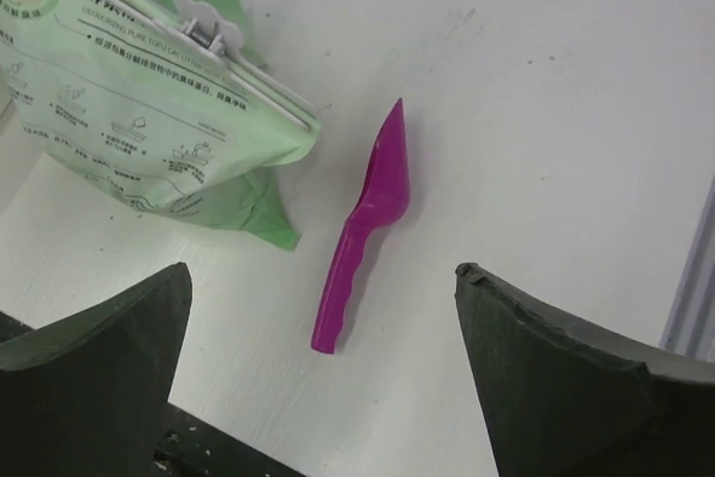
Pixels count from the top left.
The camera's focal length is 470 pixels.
What's the range from the camera to the bag located at (165, 125) (centimetres)? Reply in plain English.

The depth at the bag located at (165, 125) is 31.5 centimeters.

fingertips to the scoop located at (382, 203), forward component along the tool axis only (centimetres)? Reply in plain English.

Ignoring sideways offset, the scoop located at (382, 203) is ahead of the fingertips along the approach axis by 17.3 centimeters.

How far should you strafe to line up with the bag located at (165, 125) (centimetres)? Reply in plain English.

The lateral shift required before the jaws line up with the bag located at (165, 125) is 10.6 centimeters to the left.

Is the scoop located at (382, 203) to the gripper's left or to its right? Reply in plain English.

In the photo, the scoop located at (382, 203) is found to the right of the gripper.

